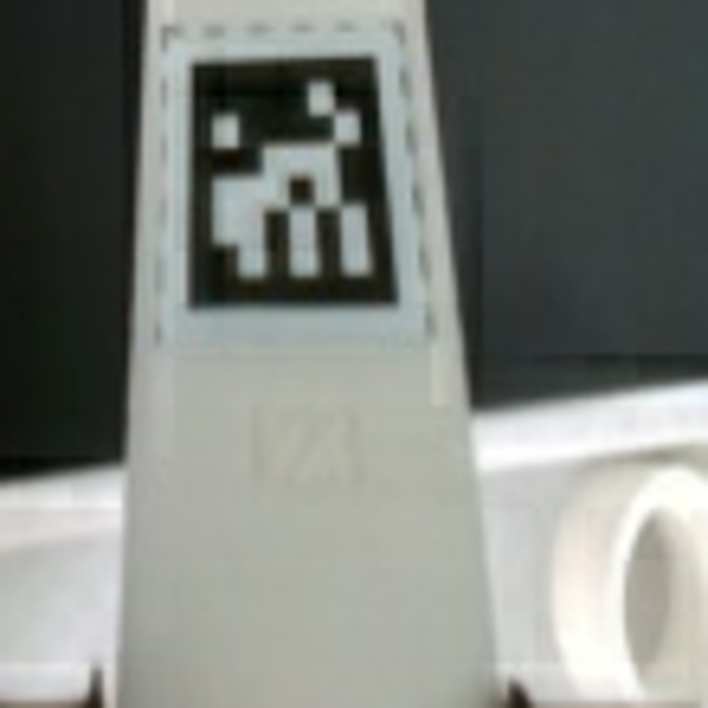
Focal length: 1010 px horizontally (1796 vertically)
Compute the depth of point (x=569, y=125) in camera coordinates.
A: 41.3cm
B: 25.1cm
B: 25.1cm
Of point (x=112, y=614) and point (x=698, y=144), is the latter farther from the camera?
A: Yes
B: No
A: Yes
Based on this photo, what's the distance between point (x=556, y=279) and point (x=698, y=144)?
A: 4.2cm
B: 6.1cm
A: 4.2cm
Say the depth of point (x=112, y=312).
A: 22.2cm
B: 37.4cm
A: 22.2cm
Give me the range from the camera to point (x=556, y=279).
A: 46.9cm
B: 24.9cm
B: 24.9cm
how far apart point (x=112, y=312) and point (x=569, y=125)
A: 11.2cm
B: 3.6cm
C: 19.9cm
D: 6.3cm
A: 11.2cm
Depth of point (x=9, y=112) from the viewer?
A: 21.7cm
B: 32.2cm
A: 21.7cm
